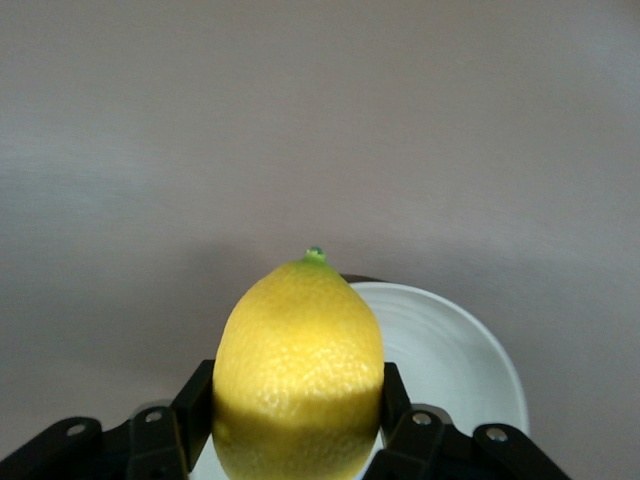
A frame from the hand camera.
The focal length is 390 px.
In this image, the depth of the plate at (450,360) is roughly 23.2 cm.
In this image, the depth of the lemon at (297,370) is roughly 11.4 cm.
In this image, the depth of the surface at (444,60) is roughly 24.0 cm.
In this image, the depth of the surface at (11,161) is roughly 21.0 cm.
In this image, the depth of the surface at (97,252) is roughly 21.8 cm.
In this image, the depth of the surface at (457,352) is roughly 23.0 cm.
